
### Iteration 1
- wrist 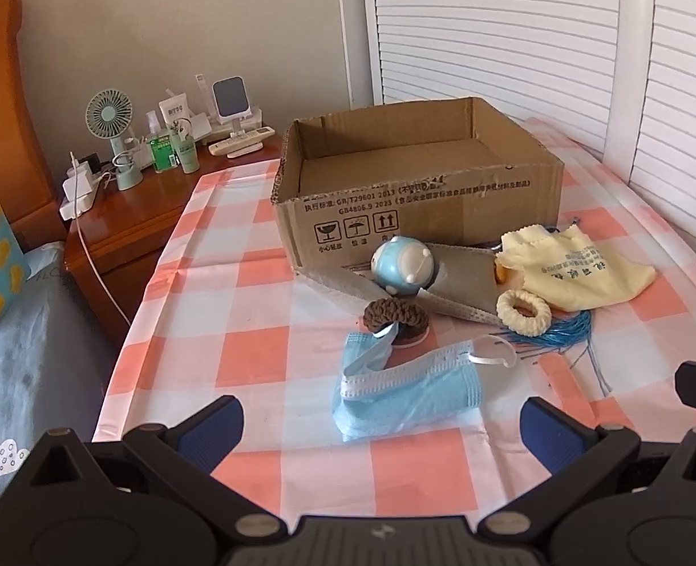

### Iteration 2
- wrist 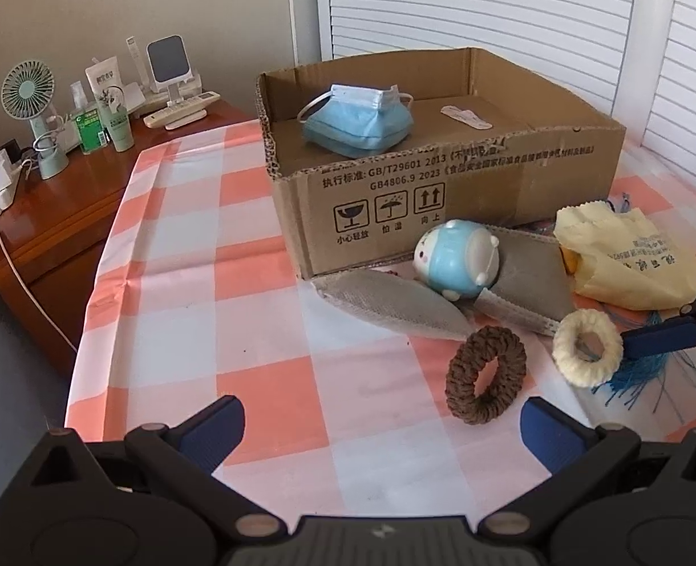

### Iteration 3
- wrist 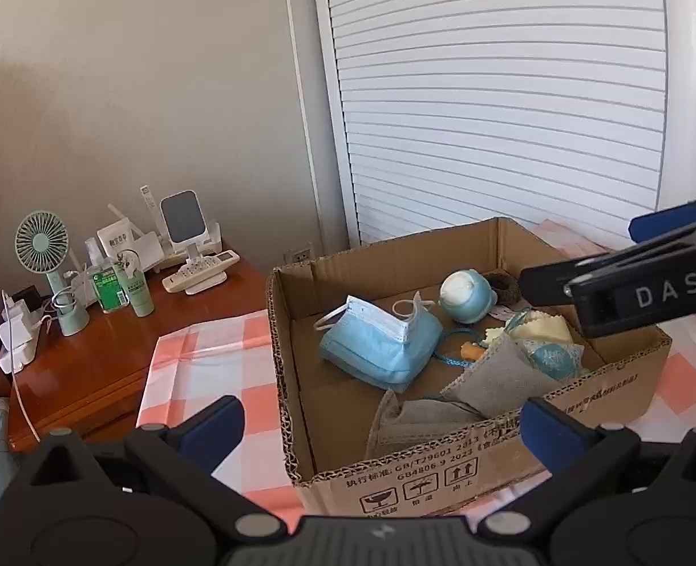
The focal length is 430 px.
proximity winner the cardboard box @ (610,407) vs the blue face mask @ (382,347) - the cardboard box
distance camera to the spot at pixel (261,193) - 95.4 cm
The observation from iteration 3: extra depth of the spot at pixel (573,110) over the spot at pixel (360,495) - 26.1 cm
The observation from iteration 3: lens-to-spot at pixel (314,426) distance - 29.2 cm
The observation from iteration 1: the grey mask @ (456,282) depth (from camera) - 31.4 cm
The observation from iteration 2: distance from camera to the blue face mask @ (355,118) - 32.0 cm
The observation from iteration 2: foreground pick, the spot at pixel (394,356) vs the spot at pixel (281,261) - the spot at pixel (394,356)
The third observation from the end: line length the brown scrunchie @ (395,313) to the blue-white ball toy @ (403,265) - 5.7 cm
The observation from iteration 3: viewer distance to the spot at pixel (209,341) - 43.2 cm
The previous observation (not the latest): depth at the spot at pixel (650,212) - 29.2 cm
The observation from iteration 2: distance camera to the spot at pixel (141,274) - 28.2 cm
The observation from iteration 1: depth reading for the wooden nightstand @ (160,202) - 68.6 cm
